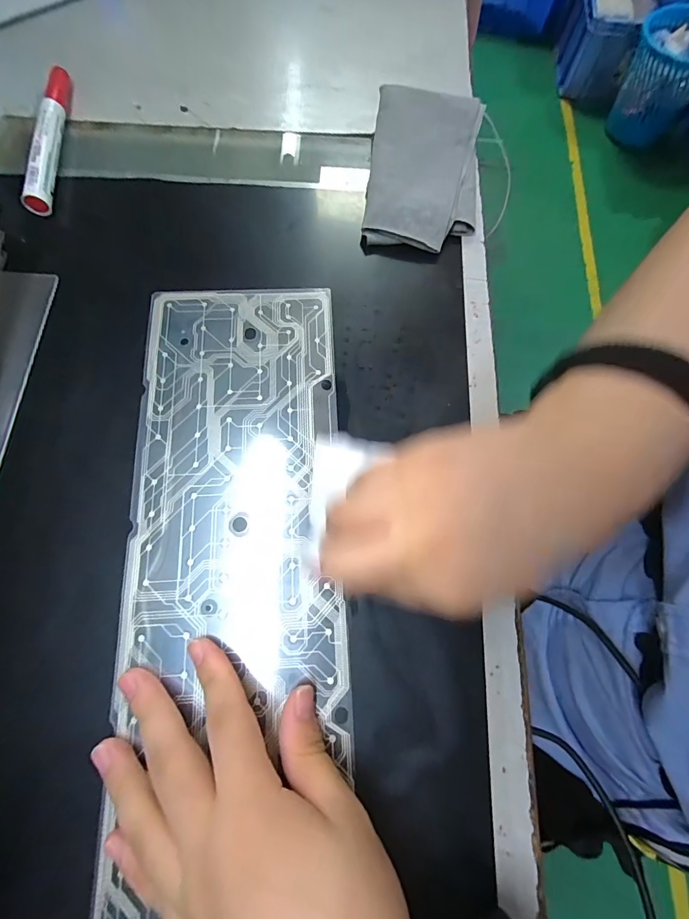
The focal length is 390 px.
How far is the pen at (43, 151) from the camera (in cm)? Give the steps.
Edges: (61, 67), (35, 214)
True size across the line of sight ~ 11.2 cm
Size in the image = sqrt((61 - 35)**2 + (214 - 67)**2) = 149 px
Distance from the camera = focal length * true size / size in the image = 390 * 11.2 / 149 = 29.3 cm
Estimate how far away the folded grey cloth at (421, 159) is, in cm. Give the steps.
Edges: (438, 92), (417, 249)
True size across the line of sight ~ 12.0 cm
Size in the image = sqrt((438 - 417)**2 + (249 - 92)**2) = 158 px
Distance from the camera = focal length * true size / size in the image = 390 * 12.0 / 158 = 29.6 cm
